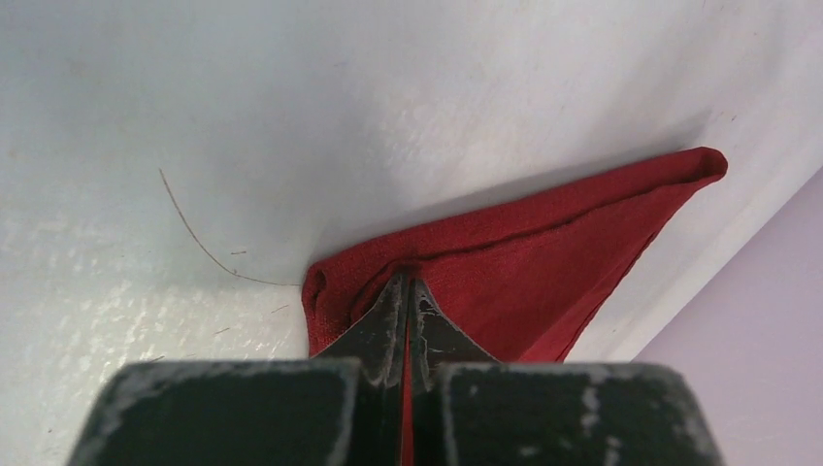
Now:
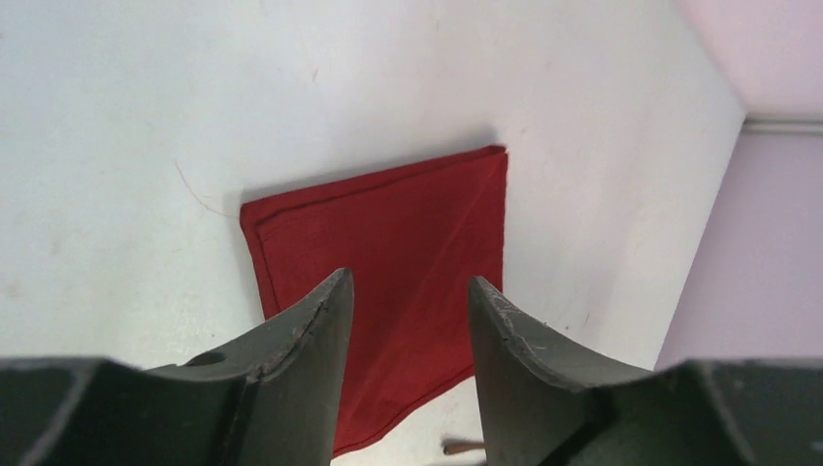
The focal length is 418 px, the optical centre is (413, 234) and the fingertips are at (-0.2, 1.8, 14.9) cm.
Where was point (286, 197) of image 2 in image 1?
[408, 238]
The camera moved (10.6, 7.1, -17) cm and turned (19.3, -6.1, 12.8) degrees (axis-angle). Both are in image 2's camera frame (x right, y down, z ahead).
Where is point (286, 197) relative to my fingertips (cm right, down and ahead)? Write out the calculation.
Same point in image 1: (408, 238)
Lens distortion: small
Corrected for the turn = (408, 238) rotated by (-19.3, 6.1, -12.8) degrees = (471, 380)
Disparity in x = 471 - 286 = 185 px
Pixels from centre = 471 - 413 = 58 px
Depth = (focal length * move right - pixels from centre * move ahead) / disparity = (418 * 10.6 - 58 * (-17)) / 185 = (4430.8 - (-986)) / 185 = 5416.8 / 185 = 29.3 cm
Right of the camera = (x - centre x) * depth / focal length = (286 - 413) * 29.3 / 418 = -8.9 cm
Down from the camera = (y - centre y) * depth / focal length = (197 - 234) * 29.3 / 418 = -2.6 cm
Offset = (right, down, depth) - fingertips = (-8.9, -2.6, 29.3) - (-0.2, 1.8, 14.9) = (-8.7, -4.4, 14.4) cm
Would the fingertips close on that exact spot? no
